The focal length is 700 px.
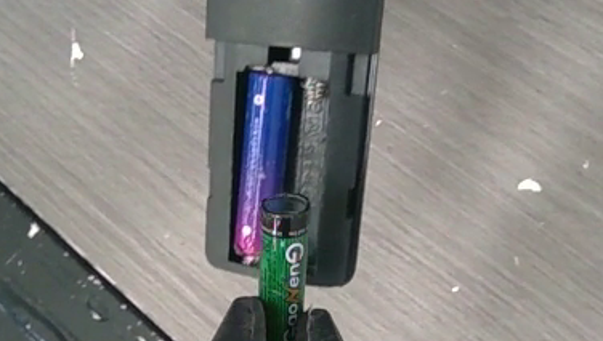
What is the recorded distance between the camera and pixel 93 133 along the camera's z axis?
430 millimetres

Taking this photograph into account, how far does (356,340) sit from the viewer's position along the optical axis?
367 millimetres

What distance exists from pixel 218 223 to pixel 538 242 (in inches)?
8.60

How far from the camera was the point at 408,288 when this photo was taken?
359 mm

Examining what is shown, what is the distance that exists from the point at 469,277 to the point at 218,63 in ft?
0.748

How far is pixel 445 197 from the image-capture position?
0.355m

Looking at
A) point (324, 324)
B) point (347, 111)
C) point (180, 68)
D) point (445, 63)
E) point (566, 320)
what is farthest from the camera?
point (180, 68)

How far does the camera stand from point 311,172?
0.524 ft

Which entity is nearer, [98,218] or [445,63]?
[445,63]

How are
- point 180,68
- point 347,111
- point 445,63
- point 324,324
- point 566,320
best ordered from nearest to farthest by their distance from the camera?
point 324,324
point 347,111
point 566,320
point 445,63
point 180,68

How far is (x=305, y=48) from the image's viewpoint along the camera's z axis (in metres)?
0.150

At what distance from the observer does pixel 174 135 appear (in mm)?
410

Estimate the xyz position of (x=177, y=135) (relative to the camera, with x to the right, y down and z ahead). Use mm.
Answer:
(-73, -20, 410)

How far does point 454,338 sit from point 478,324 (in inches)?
0.57

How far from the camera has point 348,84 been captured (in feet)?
0.503

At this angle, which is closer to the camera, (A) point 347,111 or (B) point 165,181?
(A) point 347,111

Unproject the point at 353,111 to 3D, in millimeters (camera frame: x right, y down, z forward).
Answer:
(11, -13, 155)

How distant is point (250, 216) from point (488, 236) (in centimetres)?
21.3

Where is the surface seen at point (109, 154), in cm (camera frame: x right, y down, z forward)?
(-11.7, -0.9, 42.5)

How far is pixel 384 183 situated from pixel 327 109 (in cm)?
21.6

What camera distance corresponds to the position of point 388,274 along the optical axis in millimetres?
363

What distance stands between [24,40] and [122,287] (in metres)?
0.171

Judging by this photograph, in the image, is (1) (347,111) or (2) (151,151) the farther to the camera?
(2) (151,151)
